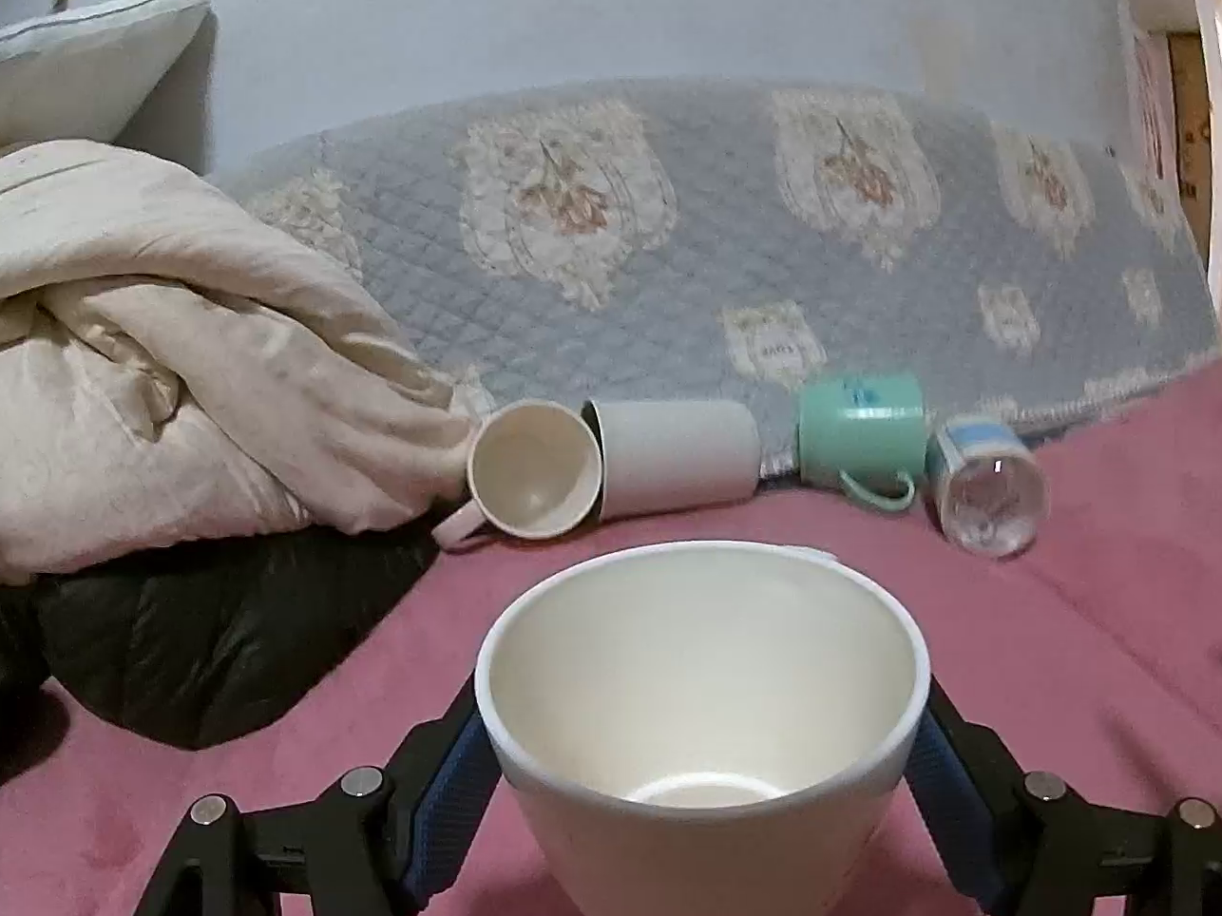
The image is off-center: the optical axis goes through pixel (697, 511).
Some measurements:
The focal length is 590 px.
> xyz of the white mug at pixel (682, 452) relative to the camera, in centimetres, axes x right, y down, z forward.
(-0.9, -3.6, 36.6)
